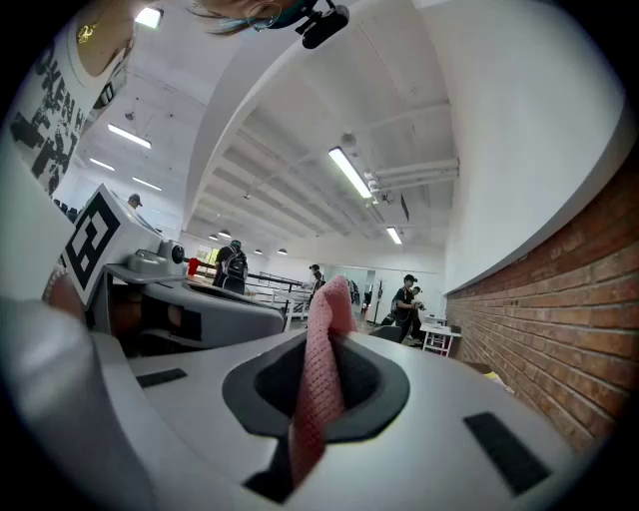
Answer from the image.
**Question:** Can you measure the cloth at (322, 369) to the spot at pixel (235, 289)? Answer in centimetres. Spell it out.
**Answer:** two hundred three centimetres

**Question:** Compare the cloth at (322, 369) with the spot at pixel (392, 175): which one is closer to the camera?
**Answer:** the cloth at (322, 369)

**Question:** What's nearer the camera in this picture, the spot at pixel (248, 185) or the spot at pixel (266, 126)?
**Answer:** the spot at pixel (266, 126)

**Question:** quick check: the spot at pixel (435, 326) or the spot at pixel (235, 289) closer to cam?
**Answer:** the spot at pixel (235, 289)

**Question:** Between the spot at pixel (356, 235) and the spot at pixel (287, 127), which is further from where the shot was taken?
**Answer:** the spot at pixel (356, 235)

